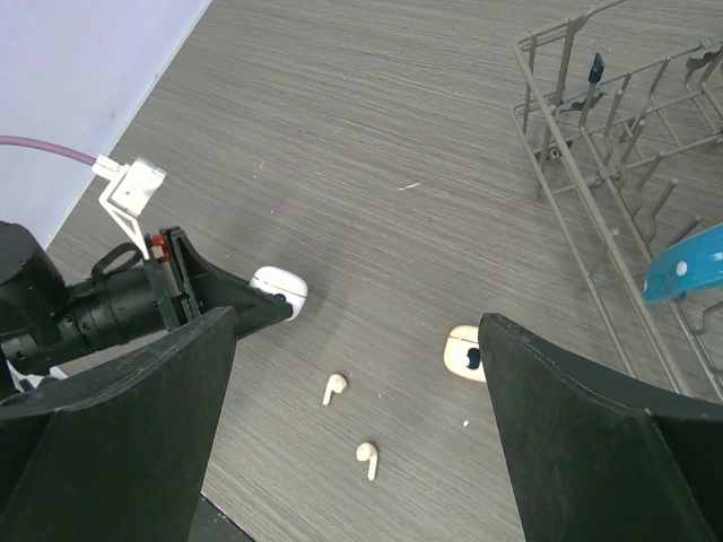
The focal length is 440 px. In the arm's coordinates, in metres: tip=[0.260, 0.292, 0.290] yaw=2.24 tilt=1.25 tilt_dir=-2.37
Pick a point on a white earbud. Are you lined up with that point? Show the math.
White earbud: pixel (367, 452)
Where the gripper would land if lowered vertically: (451, 394)
Gap right in the picture ≈ -0.075 m
Gap up in the picture ≈ -0.049 m
Picture right, in the arm's axes = (cos(yaw), sin(yaw)) = (cos(2.24), sin(2.24)) = (-0.620, 0.784)
Picture up, in the arm's axes = (-sin(yaw), cos(yaw)) = (-0.784, -0.620)
Move = gap right × picture right + gap up × picture up = -0.075 × (-0.620, 0.784) + (-0.049) × (-0.784, -0.620) = (0.085, -0.028) m
New position = tip + move = (0.260, 0.292) + (0.085, -0.028) = (0.345, 0.264) m
Distance to move = √(0.085² + (-0.028)²) = 0.089 m
Lined up (within 0.02 m)? 0.089 ≥ 0.02, so no
